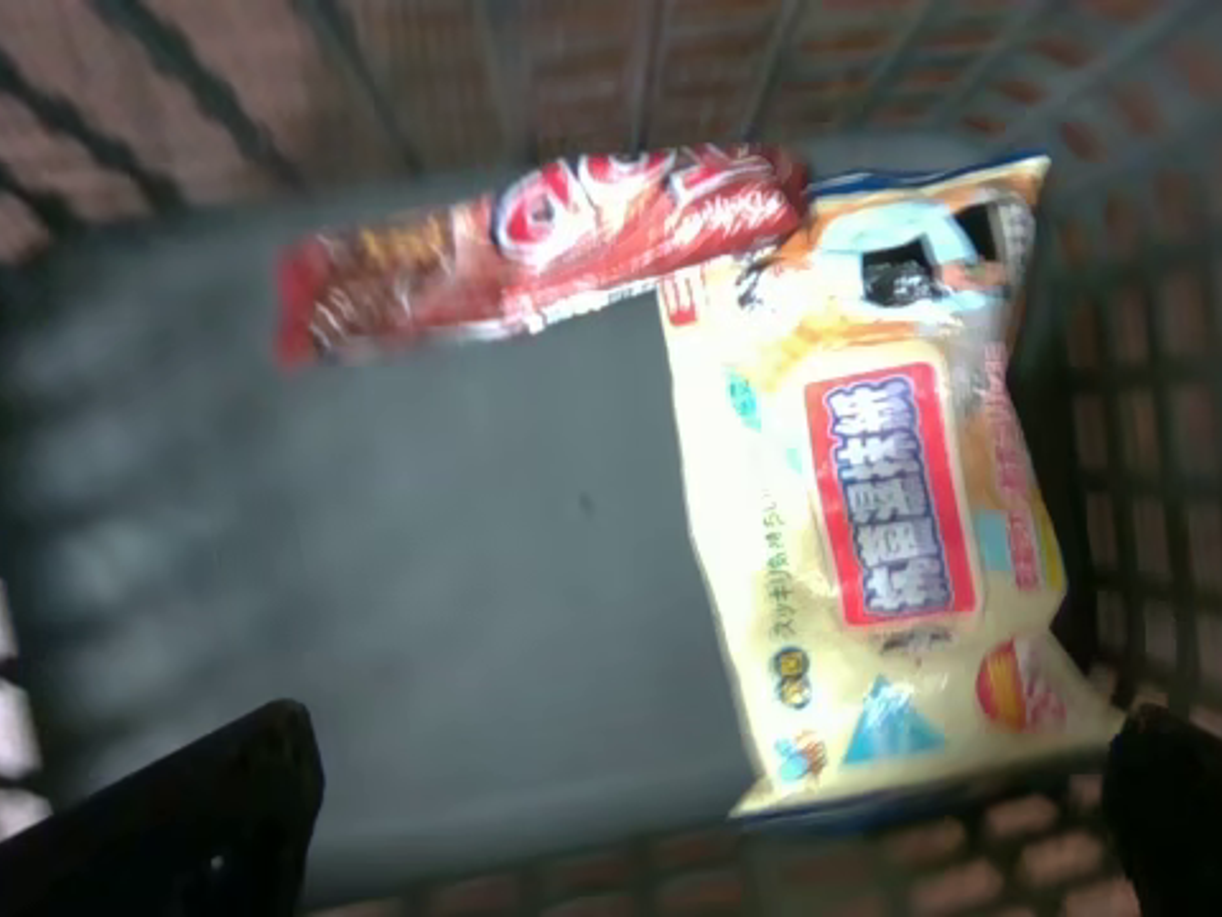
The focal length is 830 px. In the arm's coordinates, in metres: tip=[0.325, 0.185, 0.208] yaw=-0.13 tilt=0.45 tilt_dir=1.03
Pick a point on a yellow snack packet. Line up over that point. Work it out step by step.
Yellow snack packet: pixel (879, 551)
Going straight down, the gripper lands at: (596, 531)
Offset right in the picture ≈ 0.087 m
Offset up in the picture ≈ -0.003 m
Picture right, in the arm's axes = (cos(yaw), sin(yaw)) = (cos(-0.13), sin(-0.13)) = (0.992, -0.130)
Picture up, in the arm's axes = (-sin(yaw), cos(yaw)) = (0.130, 0.992)
Move = offset right · picture right + offset up · picture up = 0.087 · (0.992, -0.130) + (-0.003) · (0.130, 0.992) = (0.086, -0.014) m
Goal = tip + move = (0.325, 0.185) + (0.086, -0.014) = (0.411, 0.171) m
Distance to move = √(0.086² + (-0.014)²) = 0.087 m
Lined up already (within 0.02 m)? 0.087 ≥ 0.02, so no
